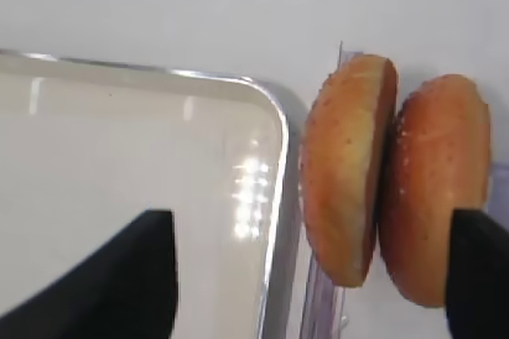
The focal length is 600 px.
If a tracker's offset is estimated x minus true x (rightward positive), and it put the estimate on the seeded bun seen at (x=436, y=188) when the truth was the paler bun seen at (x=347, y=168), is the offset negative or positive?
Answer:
positive
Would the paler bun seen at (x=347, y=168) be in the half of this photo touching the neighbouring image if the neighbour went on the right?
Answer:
yes
